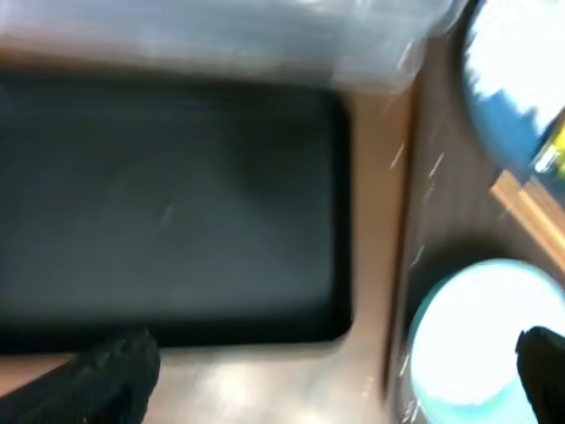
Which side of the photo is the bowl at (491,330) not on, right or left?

left

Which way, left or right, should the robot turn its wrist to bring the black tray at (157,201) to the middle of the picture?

left

